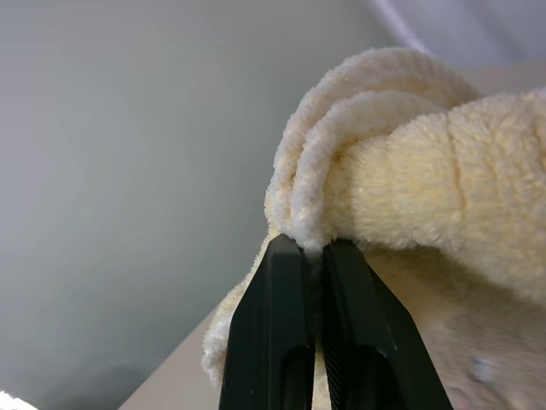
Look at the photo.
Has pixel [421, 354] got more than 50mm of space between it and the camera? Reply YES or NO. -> YES
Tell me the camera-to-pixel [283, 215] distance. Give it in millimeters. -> 83mm
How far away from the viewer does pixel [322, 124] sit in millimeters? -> 84mm
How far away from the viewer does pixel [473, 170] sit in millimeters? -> 69mm
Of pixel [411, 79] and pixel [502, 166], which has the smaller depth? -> pixel [502, 166]
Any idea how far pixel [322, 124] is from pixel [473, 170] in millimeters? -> 35mm
